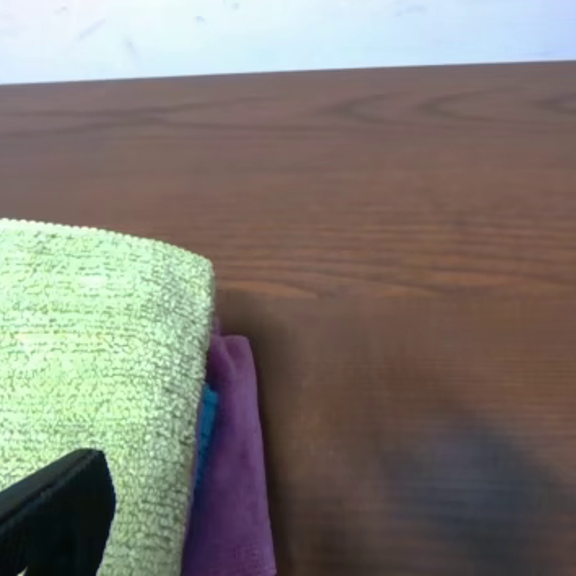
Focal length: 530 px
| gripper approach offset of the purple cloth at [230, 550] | 2.5 inches. |
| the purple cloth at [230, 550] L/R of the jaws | Left. |
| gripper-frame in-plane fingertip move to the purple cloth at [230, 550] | Left 1.7 inches; down 4.2 inches. |
